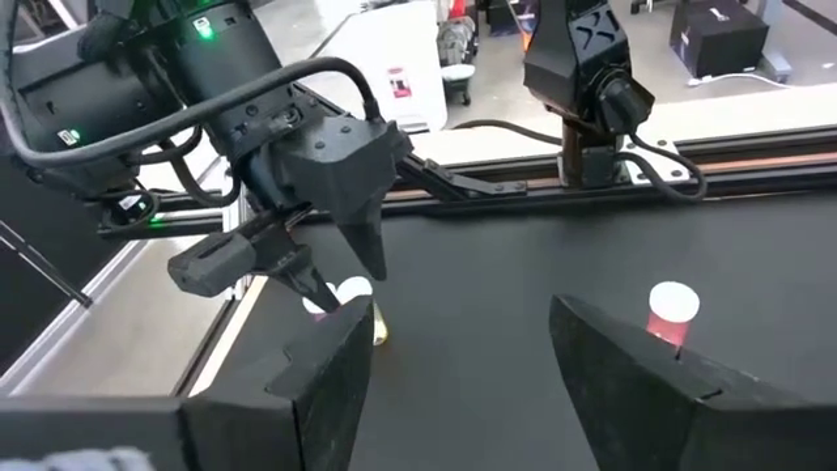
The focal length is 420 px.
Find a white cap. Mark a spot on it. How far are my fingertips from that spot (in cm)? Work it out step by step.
Where the fingertips would meet: at (461, 310), depth ~ 10.9 cm
White cap: at (672, 300), depth ~ 25.9 cm
Ahead = object depth - fingertip depth = 25.9 - 10.9 = 15.0 cm
Right of the fingertips ~ 14.5 cm
Down from the fingertips ~ 2.0 cm
Straight-line distance = sqrt(ahead**2 + right**2 + down**2) = sqrt(15.0**2 + 14.5**2 + 2.0**2) = 21.0 cm
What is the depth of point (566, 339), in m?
0.096
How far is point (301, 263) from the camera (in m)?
0.259
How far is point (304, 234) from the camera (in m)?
0.495
